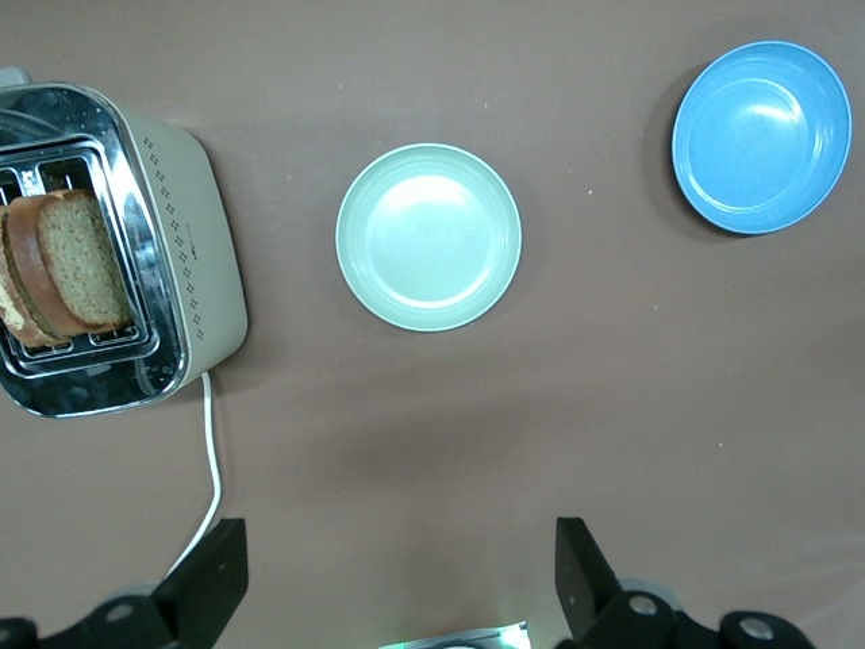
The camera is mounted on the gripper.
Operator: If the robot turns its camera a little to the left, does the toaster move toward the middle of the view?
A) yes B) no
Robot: A)
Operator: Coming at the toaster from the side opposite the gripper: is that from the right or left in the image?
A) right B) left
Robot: B)
